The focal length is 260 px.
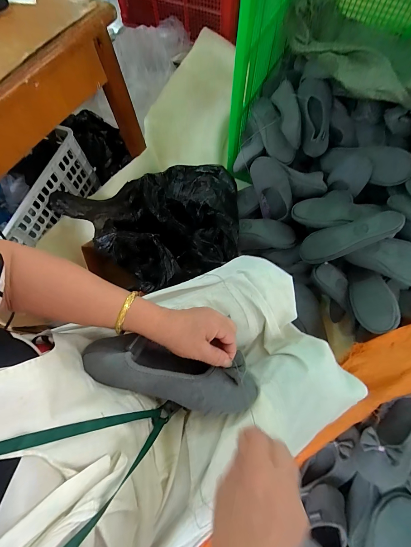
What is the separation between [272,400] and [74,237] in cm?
68.2

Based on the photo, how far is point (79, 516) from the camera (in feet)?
0.599

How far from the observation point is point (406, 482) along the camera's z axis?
541 millimetres

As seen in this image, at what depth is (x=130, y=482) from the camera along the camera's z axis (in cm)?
25.6

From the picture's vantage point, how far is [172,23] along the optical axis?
1.173 m

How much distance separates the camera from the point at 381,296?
668 millimetres

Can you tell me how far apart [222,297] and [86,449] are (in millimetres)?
256

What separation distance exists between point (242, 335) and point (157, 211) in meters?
0.450

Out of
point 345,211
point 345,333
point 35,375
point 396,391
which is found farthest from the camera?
point 345,333

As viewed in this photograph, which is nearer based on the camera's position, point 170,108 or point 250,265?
point 250,265

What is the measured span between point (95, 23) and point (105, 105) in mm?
615

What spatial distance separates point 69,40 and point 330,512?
105.7 cm

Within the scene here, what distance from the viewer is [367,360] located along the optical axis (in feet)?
2.076

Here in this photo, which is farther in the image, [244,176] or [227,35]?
[227,35]

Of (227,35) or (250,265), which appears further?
(227,35)

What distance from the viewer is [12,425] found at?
173 mm

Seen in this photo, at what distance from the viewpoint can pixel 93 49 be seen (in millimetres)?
493

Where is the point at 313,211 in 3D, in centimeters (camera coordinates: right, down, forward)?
(31.0, -17.8, 73.9)

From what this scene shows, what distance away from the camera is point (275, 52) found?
0.797 meters

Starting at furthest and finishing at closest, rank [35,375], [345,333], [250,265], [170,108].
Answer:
[170,108]
[345,333]
[250,265]
[35,375]

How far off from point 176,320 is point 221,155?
3.170 ft

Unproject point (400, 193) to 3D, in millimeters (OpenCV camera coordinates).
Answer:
(563, -232, 740)

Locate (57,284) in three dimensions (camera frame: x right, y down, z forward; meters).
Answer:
(-0.173, 0.012, 0.299)
